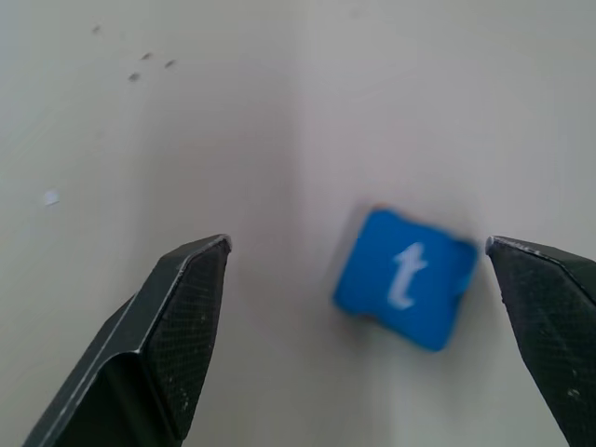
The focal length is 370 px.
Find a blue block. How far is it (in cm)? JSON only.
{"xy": [406, 277], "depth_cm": 10.5}
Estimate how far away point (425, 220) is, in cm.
12.0
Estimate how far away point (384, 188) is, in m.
0.12
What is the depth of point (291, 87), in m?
0.14
